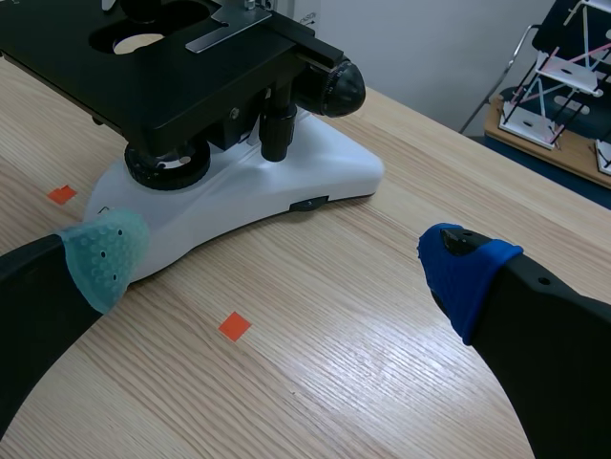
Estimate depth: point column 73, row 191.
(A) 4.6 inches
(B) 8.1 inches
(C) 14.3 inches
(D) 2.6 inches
C
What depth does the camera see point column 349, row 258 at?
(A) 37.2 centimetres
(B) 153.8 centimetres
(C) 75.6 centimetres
A
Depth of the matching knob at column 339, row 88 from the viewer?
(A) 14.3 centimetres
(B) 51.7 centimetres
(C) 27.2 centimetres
C
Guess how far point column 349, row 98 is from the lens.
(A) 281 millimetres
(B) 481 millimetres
A
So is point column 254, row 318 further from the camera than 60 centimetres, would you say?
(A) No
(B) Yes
A
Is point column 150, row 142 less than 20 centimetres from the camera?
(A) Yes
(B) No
A
